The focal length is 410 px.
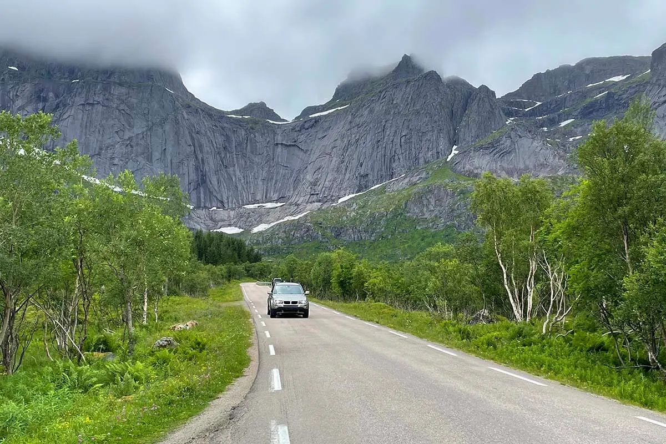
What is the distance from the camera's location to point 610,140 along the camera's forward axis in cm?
1324

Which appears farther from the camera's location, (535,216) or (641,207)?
(535,216)

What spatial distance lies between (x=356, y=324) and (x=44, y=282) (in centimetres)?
1411

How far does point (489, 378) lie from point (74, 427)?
8317mm

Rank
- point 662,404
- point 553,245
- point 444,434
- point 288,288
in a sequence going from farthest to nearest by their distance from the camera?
point 288,288 → point 553,245 → point 662,404 → point 444,434

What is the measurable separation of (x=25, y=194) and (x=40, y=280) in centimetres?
289

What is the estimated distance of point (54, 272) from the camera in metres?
14.1

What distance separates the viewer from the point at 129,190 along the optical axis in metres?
17.4

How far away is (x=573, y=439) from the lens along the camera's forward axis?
5.43 m

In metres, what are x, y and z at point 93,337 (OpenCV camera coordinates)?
(-11.88, 5.71, 20.42)

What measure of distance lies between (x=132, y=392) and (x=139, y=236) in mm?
7761

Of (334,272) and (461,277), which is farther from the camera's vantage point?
(334,272)

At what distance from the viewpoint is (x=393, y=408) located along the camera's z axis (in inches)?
272

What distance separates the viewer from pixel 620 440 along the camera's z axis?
17.8 ft

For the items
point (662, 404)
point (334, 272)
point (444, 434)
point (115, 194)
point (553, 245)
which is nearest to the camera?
point (444, 434)

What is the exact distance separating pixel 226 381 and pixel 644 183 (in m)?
12.6

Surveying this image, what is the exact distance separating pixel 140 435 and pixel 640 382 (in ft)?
37.8

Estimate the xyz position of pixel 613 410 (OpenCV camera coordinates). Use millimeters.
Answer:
(4870, 3281, 7148)

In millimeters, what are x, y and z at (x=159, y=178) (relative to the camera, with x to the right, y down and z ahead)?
(-16177, -4064, 38406)

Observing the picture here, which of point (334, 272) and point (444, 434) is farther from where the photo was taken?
point (334, 272)

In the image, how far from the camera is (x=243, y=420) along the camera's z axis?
6.47 m

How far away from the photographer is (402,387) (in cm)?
841

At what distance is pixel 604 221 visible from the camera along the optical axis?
12789mm
